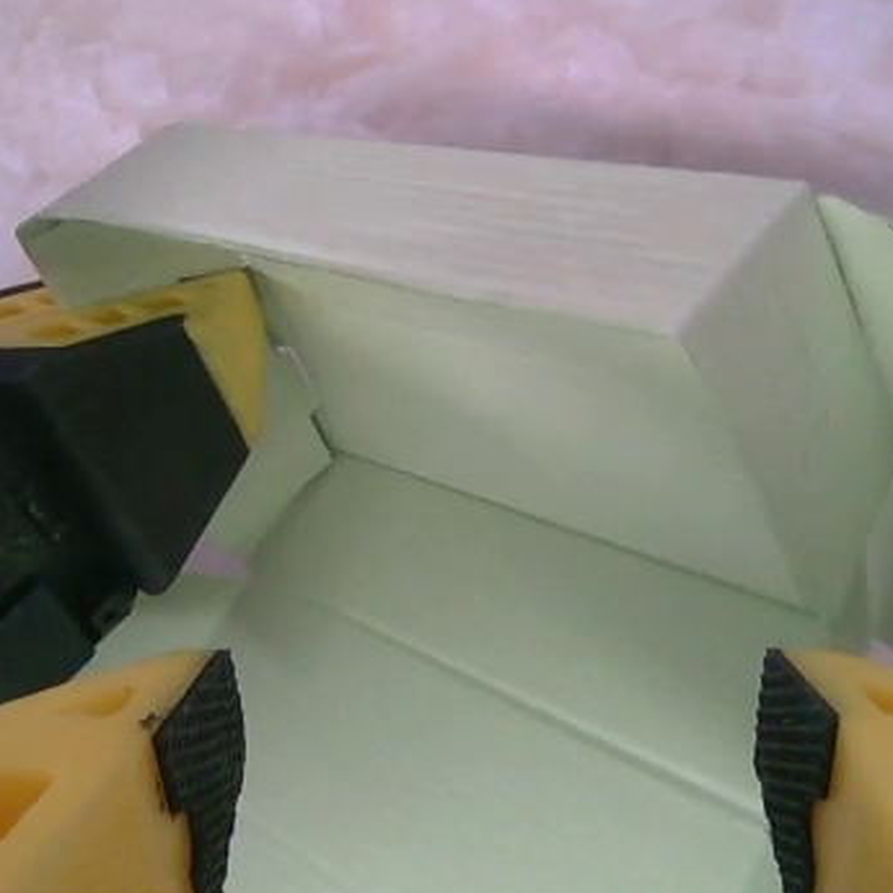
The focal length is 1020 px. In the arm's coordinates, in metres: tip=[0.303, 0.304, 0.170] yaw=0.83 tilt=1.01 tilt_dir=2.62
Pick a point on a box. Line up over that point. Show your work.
Box: at (451, 661)
Where the gripper would land: (705, 800)
Offset right in the image ~ -0.055 m
Offset up in the image ~ 0.031 m
Image right, in the arm's axes = (cos(yaw), sin(yaw)) = (cos(0.83), sin(0.83)) = (0.675, 0.738)
Image up, in the arm's axes = (-sin(yaw), cos(yaw)) = (-0.738, 0.675)
Move = offset right * image right + offset up * image up = -0.055 * (0.675, 0.738) + 0.031 * (-0.738, 0.675) = (-0.060, -0.020) m
Goal = tip + move = (0.303, 0.304) + (-0.060, -0.020) = (0.243, 0.284) m
Length of the move = sqrt((-0.060)**2 + (-0.020)**2) = 0.063 m
Lined up before moving (within 0.02 m)? 0.063 >= 0.02, so no
